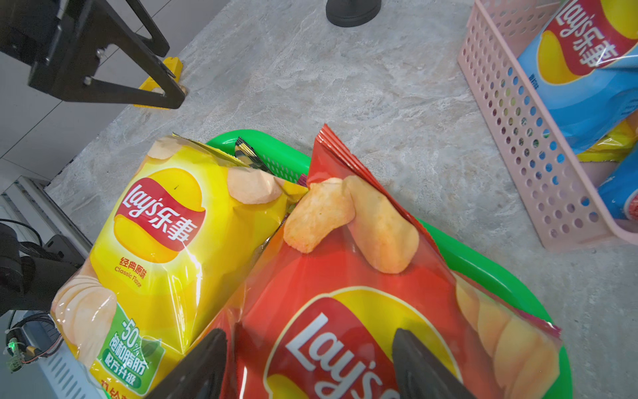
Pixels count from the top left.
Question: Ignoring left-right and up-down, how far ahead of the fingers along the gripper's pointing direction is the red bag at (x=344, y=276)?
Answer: 1.2 centimeters

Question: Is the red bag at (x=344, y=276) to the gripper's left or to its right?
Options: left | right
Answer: right

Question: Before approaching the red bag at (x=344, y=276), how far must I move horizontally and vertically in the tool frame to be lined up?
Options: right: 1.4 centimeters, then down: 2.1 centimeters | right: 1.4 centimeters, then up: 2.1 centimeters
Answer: right: 1.4 centimeters, then up: 2.1 centimeters

